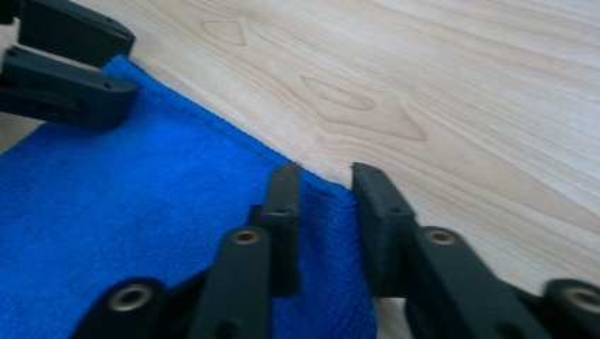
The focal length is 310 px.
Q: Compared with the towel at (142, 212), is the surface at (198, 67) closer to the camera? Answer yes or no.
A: No
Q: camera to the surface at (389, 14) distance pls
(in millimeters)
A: 158 millimeters
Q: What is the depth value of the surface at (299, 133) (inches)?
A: 5.1 inches
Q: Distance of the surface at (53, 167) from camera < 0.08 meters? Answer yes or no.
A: No
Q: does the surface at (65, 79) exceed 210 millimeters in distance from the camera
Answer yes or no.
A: No
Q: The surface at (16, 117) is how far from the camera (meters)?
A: 0.146 meters
